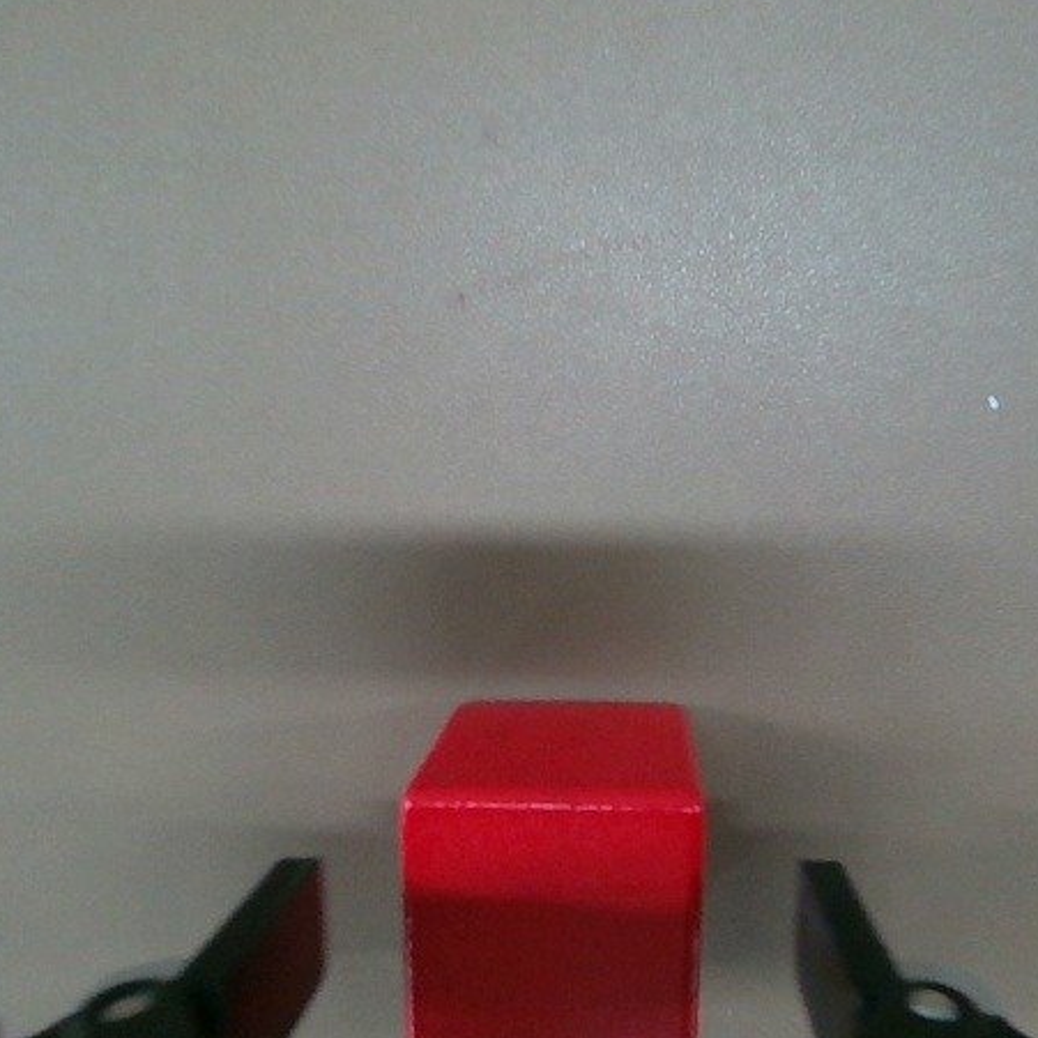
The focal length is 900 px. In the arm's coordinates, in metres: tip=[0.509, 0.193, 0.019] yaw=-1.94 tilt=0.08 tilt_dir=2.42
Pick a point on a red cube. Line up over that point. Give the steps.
Red cube: pixel (553, 843)
Going straight down, the gripper lands at: (561, 888)
Error right in the picture ≈ 0.002 m
Error up in the picture ≈ 0.020 m
Picture right, in the arm's axes = (cos(yaw), sin(yaw)) = (cos(-1.94), sin(-1.94)) = (-0.361, -0.933)
Picture up, in the arm's axes = (-sin(yaw), cos(yaw)) = (0.933, -0.361)
Move = error right × picture right + error up × picture up = 0.002 × (-0.361, -0.933) + 0.020 × (0.933, -0.361) = (0.018, -0.009) m
New position = tip + move = (0.509, 0.193) + (0.018, -0.009) = (0.527, 0.184) m
Distance to move = √(0.018² + (-0.009)²) = 0.02012 m
Lined up before the move (within 0.02 m)? 0.02012 ≥ 0.02, so no
